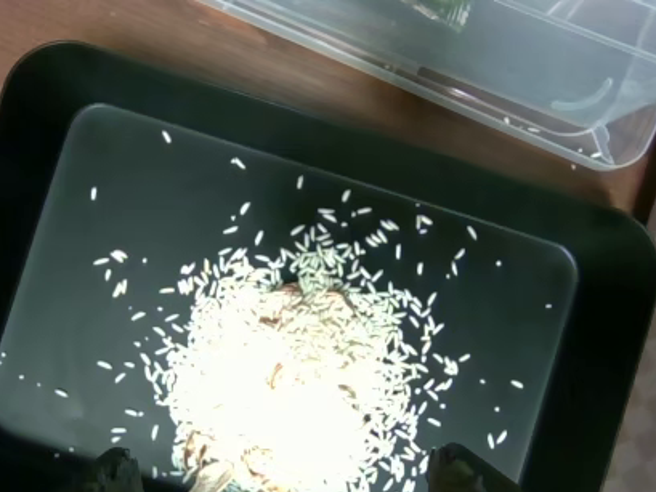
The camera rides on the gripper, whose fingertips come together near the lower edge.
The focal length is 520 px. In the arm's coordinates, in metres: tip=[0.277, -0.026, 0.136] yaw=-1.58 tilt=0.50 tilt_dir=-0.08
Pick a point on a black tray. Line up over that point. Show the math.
Black tray: at (544, 303)
Going straight down, the gripper lands at: (264, 378)
Gap right in the image ≈ 0.130 m
Gap up in the image ≈ 0.035 m
Image right, in the arm's axes = (cos(yaw), sin(yaw)) = (cos(-1.58), sin(-1.58)) = (-0.009, -1.000)
Image up, in the arm's axes = (-sin(yaw), cos(yaw)) = (1.000, -0.009)
Move = gap right × image right + gap up × image up = 0.130 × (-0.009, -1.000) + 0.035 × (1.000, -0.009) = (0.034, -0.130) m
New position = tip + move = (0.277, -0.026) + (0.034, -0.130) = (0.311, -0.156) m
Distance to move = √(0.034² + (-0.130)²) = 0.134 m
Lined up already (within 0.02 m)? 0.134 ≥ 0.02, so no
